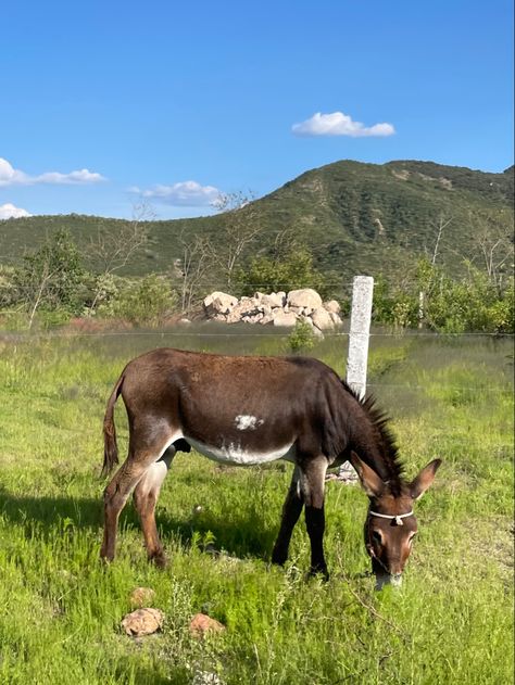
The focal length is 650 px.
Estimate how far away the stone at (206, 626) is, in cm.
338.9
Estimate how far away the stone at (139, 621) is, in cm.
344.5
